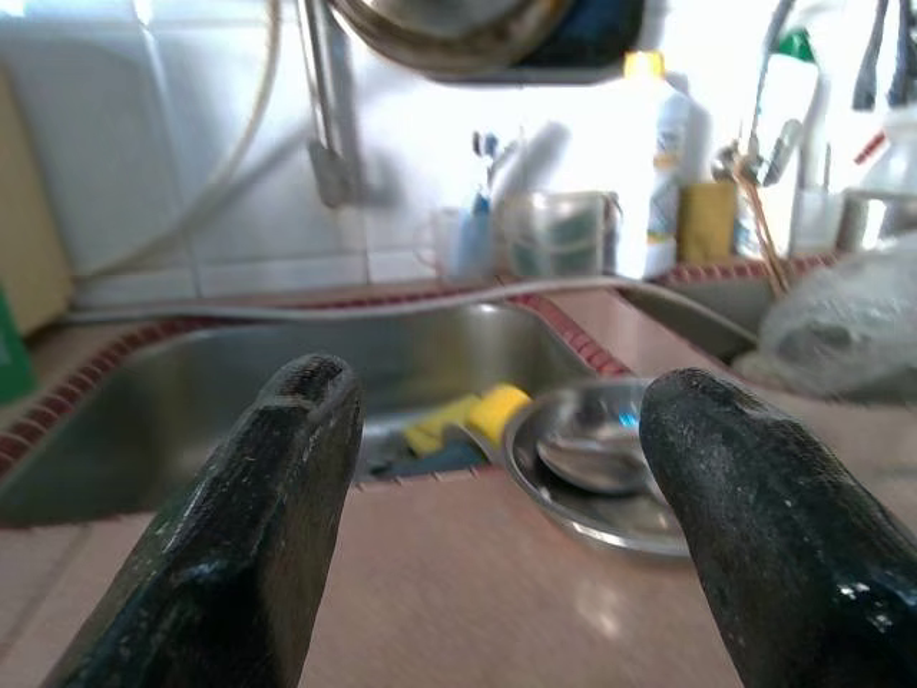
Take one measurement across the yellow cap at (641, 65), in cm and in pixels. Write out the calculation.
Actual size ≈ 3.8 cm
Endpoints: (625, 65), (664, 65)
Size in pixels = 664 − 625 = 39 px
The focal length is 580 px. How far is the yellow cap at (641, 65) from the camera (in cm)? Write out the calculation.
Depth = focal length × actual size ÷ size in pixels = 580 × 3.8 ÷ 39 = 56.5 cm
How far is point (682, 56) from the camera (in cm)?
65.1
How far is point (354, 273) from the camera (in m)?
0.671
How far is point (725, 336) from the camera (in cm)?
67.0
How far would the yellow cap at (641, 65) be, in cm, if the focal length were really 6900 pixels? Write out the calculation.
Depth = focal length × actual size ÷ size in pixels = 6900 × 3.8 ÷ 39 = 672.3 cm
